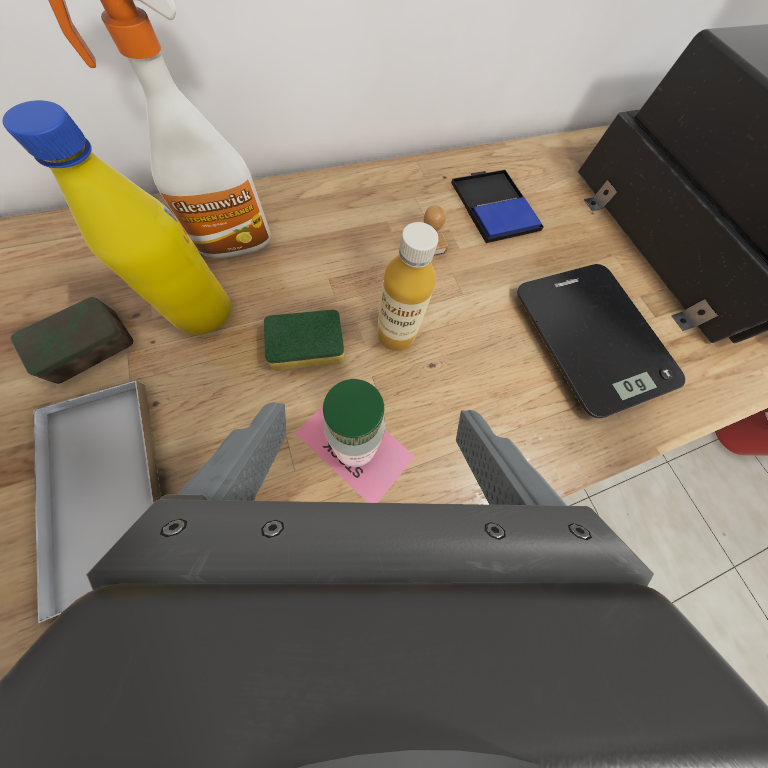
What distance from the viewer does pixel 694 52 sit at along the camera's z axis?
0.39 m

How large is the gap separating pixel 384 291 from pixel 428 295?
4.6 centimetres

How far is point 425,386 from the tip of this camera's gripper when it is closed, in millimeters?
235

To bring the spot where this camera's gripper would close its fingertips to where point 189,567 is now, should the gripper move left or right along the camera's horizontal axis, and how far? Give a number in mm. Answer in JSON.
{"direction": "left", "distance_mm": 31}

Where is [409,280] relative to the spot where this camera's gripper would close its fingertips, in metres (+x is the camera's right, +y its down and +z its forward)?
(0.030, -0.120, 0.115)

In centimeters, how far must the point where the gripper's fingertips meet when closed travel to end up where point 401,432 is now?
20.8

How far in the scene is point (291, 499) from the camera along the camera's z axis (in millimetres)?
328

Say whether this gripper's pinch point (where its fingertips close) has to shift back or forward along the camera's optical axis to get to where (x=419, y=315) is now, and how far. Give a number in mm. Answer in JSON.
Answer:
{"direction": "forward", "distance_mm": 163}

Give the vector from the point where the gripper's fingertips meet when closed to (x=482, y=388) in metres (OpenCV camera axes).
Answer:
(0.139, -0.015, 0.232)

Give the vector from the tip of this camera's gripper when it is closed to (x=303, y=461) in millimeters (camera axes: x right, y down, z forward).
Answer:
(-89, 70, 181)

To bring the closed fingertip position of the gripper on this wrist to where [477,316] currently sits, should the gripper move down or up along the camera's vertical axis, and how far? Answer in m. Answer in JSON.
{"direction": "up", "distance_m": 0.122}

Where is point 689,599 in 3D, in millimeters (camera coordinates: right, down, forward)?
(1211, 854, 1156)

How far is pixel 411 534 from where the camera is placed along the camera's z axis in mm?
65

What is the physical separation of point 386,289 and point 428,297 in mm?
44

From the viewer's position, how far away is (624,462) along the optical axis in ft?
1.23

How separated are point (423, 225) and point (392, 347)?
0.16 meters

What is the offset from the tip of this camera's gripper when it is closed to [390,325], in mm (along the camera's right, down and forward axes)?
(13, -90, 182)

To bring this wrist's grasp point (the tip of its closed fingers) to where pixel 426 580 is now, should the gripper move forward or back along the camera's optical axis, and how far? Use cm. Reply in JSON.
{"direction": "back", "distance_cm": 10.5}

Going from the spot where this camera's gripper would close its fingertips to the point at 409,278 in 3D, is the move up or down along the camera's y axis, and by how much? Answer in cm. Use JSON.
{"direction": "up", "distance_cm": 12.1}

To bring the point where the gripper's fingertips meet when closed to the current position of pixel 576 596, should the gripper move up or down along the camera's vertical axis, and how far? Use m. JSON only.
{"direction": "down", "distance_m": 0.018}
